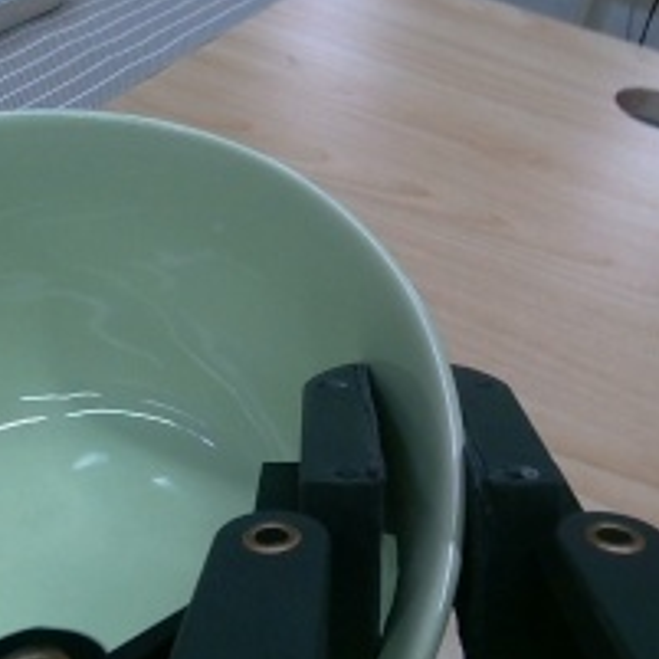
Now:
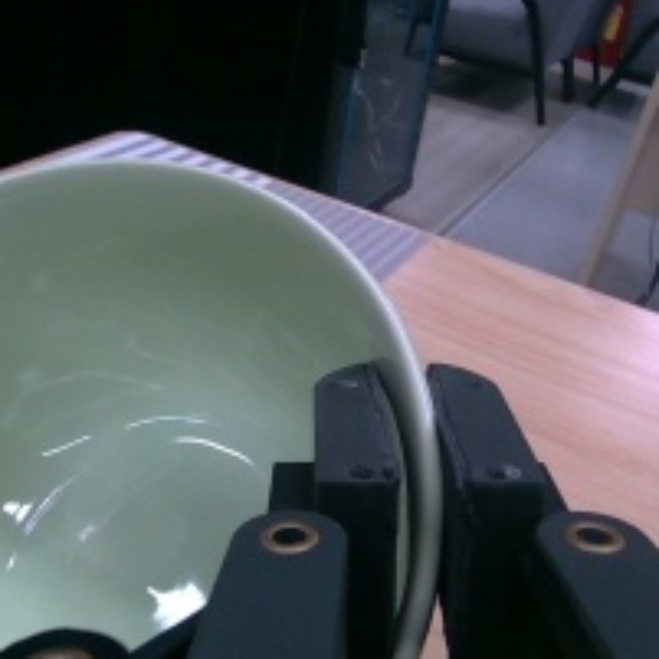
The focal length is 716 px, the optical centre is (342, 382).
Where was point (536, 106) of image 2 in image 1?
out of view
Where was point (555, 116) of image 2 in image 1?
out of view
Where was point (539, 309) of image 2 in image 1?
[461, 26]
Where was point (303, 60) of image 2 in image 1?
out of view
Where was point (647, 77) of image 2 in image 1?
out of view
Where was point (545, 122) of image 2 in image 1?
out of view
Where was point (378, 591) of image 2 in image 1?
on the gripper
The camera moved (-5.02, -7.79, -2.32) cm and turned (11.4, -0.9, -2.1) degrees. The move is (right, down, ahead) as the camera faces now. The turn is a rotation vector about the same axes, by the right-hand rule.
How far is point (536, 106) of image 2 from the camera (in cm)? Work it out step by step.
Same point in image 1: out of view, so can't triangulate
Depth ≈ 320.1 cm
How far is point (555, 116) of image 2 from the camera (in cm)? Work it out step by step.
Same point in image 1: out of view, so can't triangulate
Depth ≈ 322.9 cm
